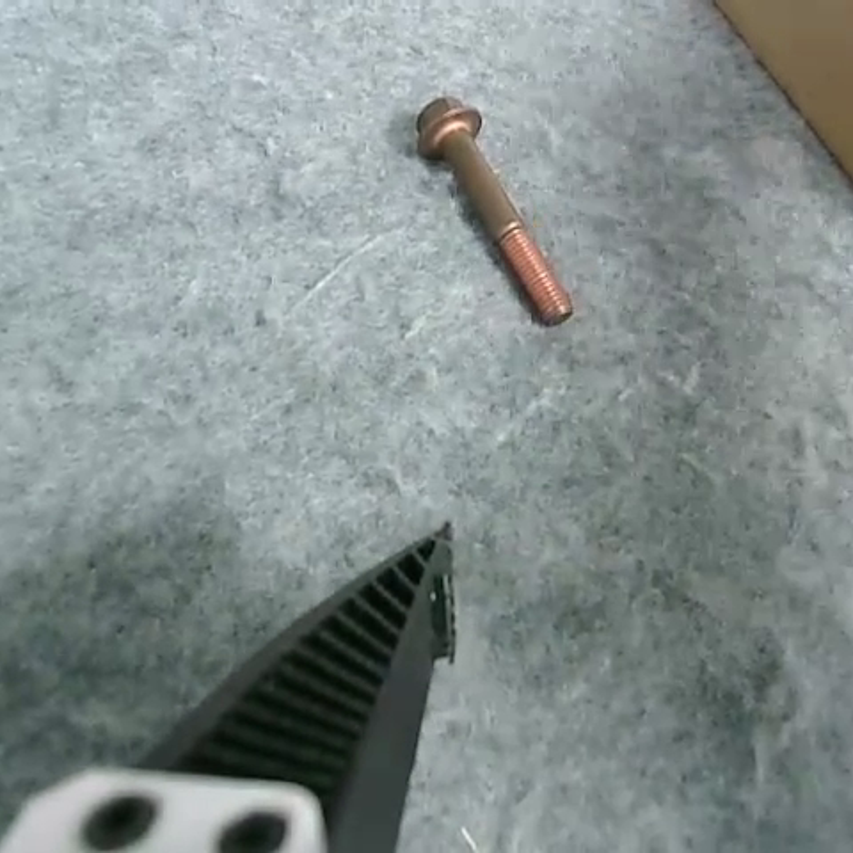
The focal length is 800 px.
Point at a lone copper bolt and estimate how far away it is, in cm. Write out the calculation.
Location: (493, 208)
Edges: (434, 100), (542, 322)
Span in pixels = √((542 - 434)² + (322 - 100)²) = 247 px
Actual span ≈ 7.6 cm
Depth = focal length · actual span / span in pixels = 800 · 7.6 / 247 = 24.6 cm
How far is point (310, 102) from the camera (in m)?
0.25
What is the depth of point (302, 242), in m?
0.22
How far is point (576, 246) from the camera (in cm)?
24.5
